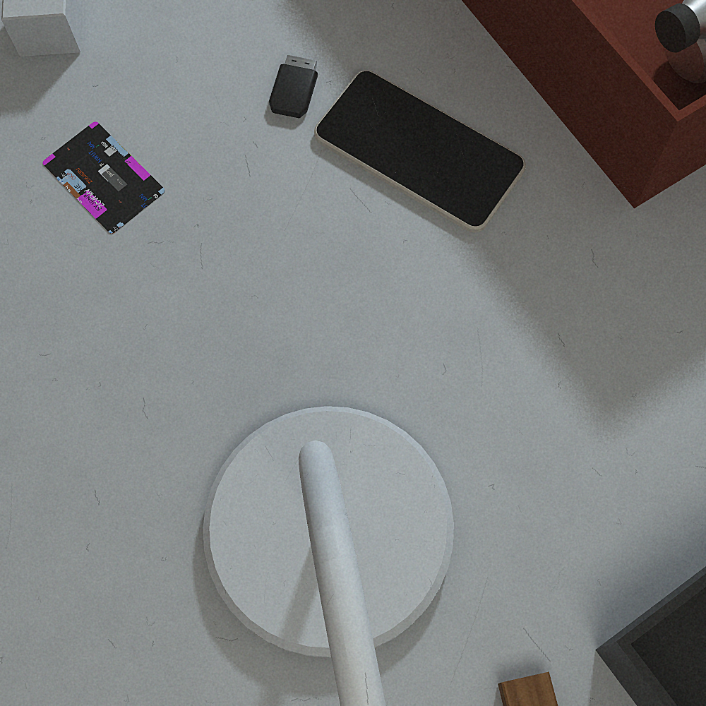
What distance separates the phone seen at x=420, y=150 from the camera? Use cm. Round it. Tell me briefly.
=> 81 centimeters.
Judge whether the card seen at x=104, y=177 lies more than 170 centimeters away from the camera.
=> no
Hey, which is nearer the camera, the cube seen at x=43, y=25 or point x=74, y=697? Tell me briefly.
=> Point x=74, y=697 is closest.
Which is the closer of the two, point x=647, y=21 or point x=273, y=639? Tell me briefly.
=> Point x=273, y=639 is closer.
Would you say the plug seen at x=294, y=87 sits under 200 centimeters away from the camera?
=> yes
Work out whether point x=601, y=3 or point x=296, y=434 is the more distant one. Tell me briefly.
=> Looks like point x=601, y=3.
